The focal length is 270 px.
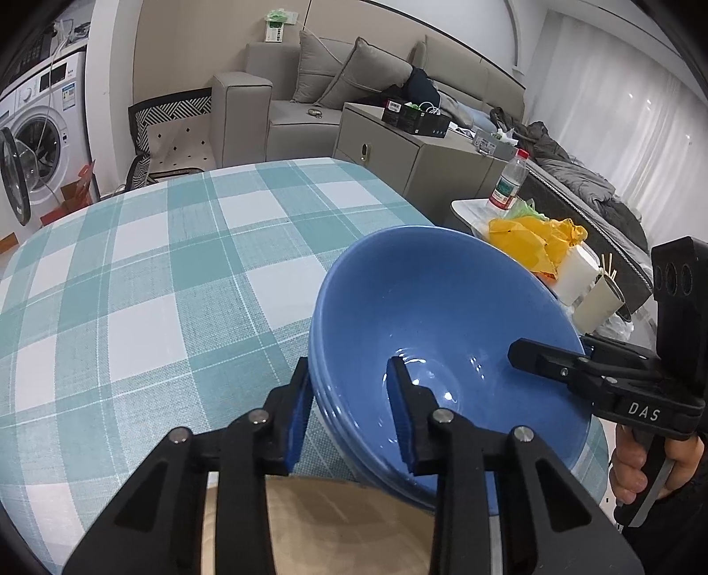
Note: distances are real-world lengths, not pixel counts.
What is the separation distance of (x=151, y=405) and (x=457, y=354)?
0.758 feet

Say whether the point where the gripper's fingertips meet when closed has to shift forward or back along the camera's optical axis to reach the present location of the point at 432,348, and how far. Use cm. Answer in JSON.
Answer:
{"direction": "forward", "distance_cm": 5.7}

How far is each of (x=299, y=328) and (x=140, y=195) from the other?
340 mm

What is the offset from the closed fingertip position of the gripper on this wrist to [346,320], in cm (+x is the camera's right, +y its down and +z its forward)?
(-0.2, -2.1, 0.9)

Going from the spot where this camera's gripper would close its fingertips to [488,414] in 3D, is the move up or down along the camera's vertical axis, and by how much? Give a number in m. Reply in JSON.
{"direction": "down", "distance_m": 0.049}

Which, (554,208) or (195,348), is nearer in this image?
(195,348)

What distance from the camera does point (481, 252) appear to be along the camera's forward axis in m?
0.18

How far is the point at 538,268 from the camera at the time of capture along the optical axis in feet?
1.62

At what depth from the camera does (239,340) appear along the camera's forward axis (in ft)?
0.66

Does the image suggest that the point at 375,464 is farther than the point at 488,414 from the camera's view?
No

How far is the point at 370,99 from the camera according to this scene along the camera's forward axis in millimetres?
1156

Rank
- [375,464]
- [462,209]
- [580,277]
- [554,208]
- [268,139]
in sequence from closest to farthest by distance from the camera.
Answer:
[375,464]
[580,277]
[462,209]
[268,139]
[554,208]

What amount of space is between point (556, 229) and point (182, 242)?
0.76 meters

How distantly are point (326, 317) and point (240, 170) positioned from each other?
1.267 feet

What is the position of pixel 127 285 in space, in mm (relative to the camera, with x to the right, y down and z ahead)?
(-225, -9, 203)

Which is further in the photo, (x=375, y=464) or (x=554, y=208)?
(x=554, y=208)

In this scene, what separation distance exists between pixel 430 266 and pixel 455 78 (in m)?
2.46

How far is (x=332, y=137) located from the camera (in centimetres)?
104.4

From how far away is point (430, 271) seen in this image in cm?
18.1

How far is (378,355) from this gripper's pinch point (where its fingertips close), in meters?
0.04

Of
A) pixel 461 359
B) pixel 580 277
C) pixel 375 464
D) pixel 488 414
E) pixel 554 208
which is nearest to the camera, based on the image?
pixel 375 464

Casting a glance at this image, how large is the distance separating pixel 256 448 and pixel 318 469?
0.11 m

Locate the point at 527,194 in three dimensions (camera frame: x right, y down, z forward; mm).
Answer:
(1028, -582, 1273)

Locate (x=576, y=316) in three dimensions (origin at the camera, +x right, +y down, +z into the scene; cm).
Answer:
(51.8, 5.2, 46.6)

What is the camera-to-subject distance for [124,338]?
0.17 metres

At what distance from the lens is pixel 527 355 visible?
0.14 m

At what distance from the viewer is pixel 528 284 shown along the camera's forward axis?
0.544ft
